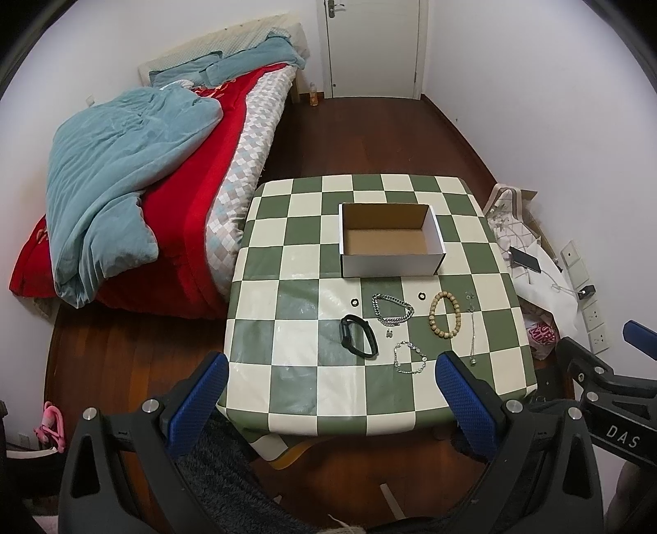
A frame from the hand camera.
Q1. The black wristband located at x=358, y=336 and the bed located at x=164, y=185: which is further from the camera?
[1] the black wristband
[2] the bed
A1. 2

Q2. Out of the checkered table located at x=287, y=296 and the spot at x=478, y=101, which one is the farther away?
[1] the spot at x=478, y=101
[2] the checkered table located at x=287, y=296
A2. 1

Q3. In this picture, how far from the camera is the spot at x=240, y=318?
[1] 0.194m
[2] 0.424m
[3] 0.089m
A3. 2

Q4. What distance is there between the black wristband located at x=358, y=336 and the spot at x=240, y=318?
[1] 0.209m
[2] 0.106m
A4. 1

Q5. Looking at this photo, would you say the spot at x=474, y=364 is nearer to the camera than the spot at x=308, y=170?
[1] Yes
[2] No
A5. 1

